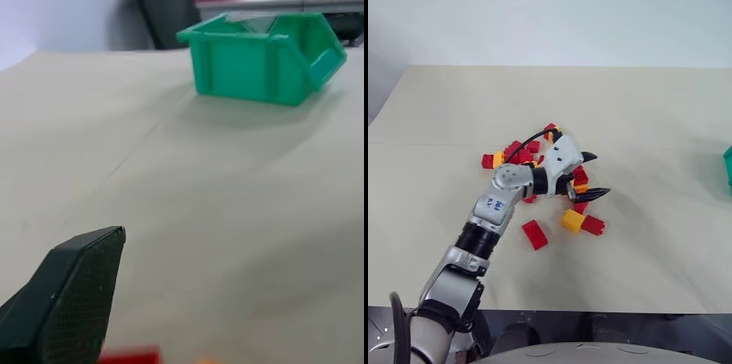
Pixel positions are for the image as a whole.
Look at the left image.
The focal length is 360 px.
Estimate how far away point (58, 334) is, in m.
0.062
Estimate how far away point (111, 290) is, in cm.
8.9
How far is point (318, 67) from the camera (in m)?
0.413
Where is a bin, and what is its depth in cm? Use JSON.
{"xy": [258, 60], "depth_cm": 41.6}
